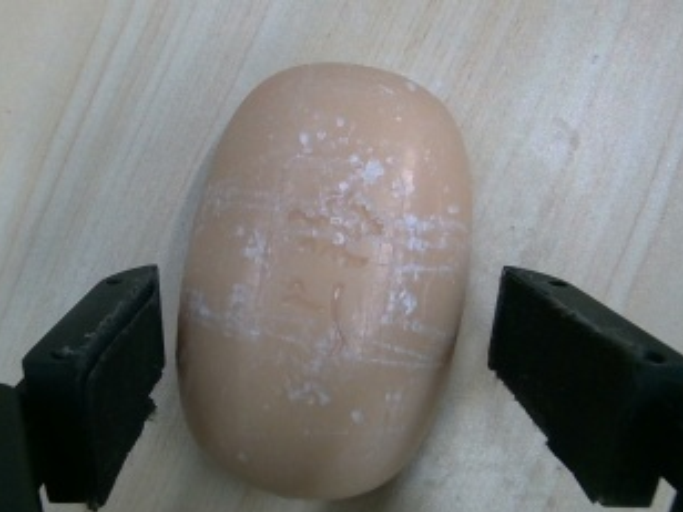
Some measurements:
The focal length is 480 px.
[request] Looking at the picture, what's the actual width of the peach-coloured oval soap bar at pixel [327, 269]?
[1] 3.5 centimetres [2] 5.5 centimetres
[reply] [2] 5.5 centimetres
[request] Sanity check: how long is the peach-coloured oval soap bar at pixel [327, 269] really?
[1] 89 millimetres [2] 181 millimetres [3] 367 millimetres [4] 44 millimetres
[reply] [1] 89 millimetres
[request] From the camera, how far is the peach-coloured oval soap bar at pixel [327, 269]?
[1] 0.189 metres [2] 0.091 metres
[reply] [2] 0.091 metres
